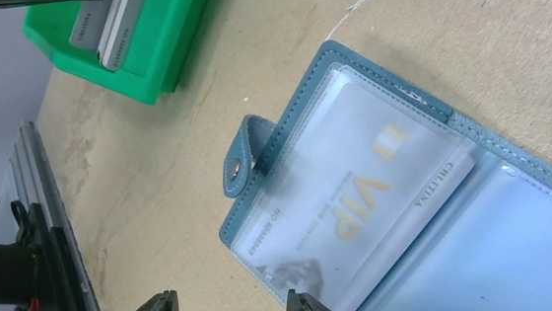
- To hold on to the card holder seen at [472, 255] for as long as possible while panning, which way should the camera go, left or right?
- right
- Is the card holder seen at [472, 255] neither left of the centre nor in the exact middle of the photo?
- yes
